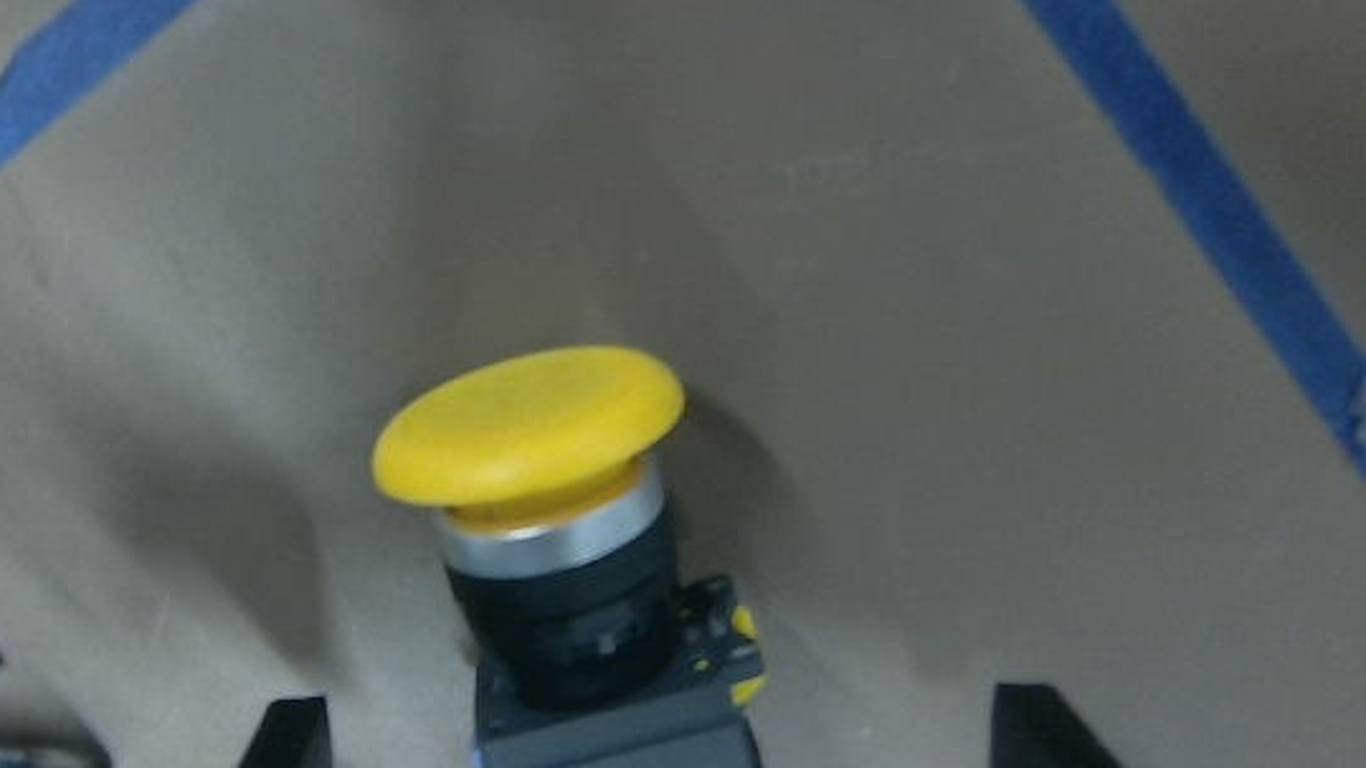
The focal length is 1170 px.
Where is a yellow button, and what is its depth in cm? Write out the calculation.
Location: (558, 422)
Endpoints: (375, 450), (683, 403)
Apparent size = √((683 − 375)² + (450 − 403)²) = 312 px
Physical size ≈ 3.9 cm
Depth = focal length × physical size / apparent size = 1170 × 3.9 / 312 = 14.6 cm
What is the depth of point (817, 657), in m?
0.174
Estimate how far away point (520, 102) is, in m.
0.160
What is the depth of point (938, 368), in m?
0.168
